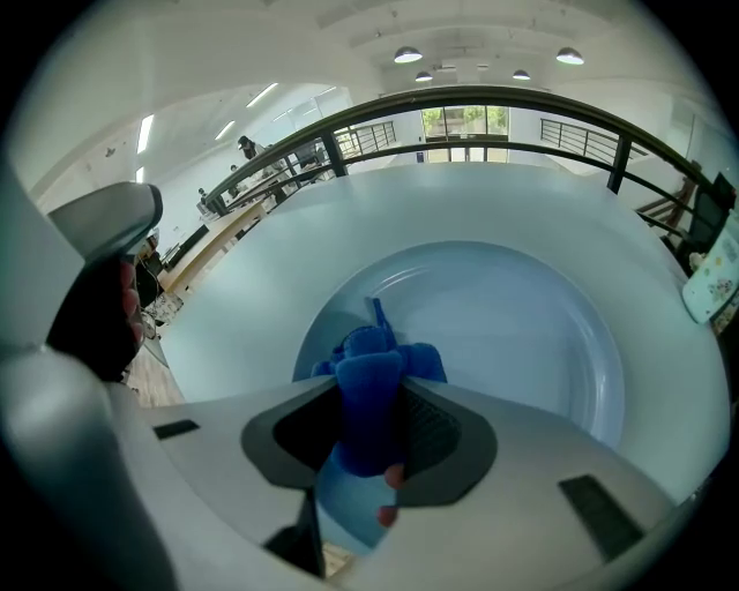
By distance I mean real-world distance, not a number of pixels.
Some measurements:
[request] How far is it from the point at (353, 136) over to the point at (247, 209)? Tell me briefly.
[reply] It's about 454.1 cm.
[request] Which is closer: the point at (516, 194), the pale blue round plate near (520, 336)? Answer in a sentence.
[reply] The closer one is the pale blue round plate near (520, 336).
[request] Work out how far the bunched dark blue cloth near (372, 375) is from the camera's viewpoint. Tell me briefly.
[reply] Maybe 8.7 cm.
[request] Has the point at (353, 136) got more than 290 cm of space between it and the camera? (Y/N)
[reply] Y
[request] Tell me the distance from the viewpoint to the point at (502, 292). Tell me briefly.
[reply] 14.5 cm from the camera.
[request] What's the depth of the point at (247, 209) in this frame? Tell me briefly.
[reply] Approximately 91.3 cm.
